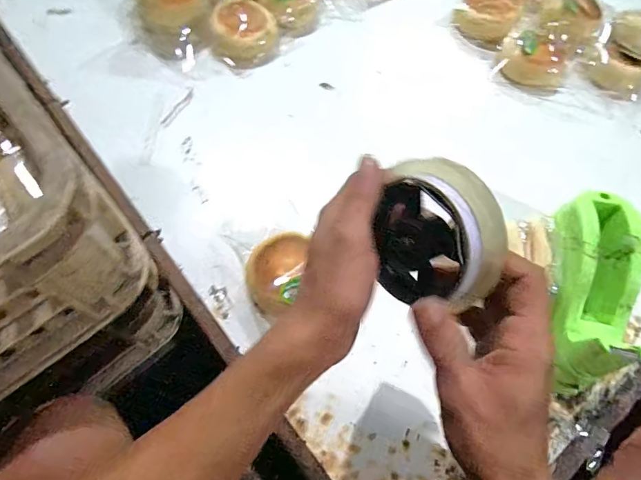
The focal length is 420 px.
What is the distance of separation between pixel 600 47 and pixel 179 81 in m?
0.61

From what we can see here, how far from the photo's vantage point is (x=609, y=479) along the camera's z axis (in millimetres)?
477

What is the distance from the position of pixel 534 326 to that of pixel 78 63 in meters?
0.68

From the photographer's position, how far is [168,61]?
601 millimetres

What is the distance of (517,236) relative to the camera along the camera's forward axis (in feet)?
1.45

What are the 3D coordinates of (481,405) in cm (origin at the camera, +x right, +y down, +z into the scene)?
(8.5, 8.8, 21.8)

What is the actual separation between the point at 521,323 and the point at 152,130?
51.2cm

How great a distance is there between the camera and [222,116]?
1.910ft

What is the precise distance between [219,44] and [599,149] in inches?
22.07

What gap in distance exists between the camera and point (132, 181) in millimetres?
533

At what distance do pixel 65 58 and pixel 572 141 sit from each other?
2.437 feet

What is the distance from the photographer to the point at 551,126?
62.3 centimetres

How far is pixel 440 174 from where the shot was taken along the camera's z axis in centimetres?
25.4

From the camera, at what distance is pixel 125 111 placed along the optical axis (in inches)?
22.68

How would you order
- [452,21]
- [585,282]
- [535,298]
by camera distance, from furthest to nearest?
[452,21], [585,282], [535,298]

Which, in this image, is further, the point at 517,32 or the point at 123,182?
the point at 517,32

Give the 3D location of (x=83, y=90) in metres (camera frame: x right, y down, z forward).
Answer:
(-0.326, -0.206, 0.590)

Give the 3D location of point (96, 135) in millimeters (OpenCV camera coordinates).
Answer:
(-290, -134, 550)

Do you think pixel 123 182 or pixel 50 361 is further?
pixel 123 182

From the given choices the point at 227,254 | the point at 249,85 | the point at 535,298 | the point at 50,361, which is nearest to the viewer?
the point at 535,298

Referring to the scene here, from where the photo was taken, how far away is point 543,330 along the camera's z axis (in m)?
0.22

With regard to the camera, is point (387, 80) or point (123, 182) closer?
point (123, 182)

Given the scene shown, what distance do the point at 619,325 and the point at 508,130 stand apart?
32.4cm
